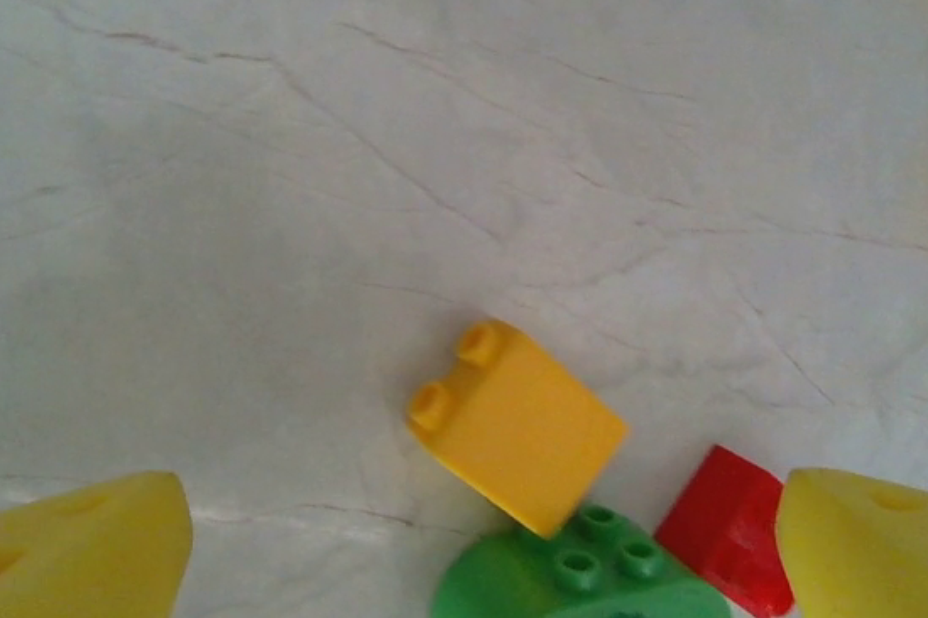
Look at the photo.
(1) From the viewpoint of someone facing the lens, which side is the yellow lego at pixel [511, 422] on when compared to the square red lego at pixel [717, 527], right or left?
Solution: right
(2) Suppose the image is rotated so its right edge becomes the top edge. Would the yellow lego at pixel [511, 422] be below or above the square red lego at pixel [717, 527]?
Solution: below
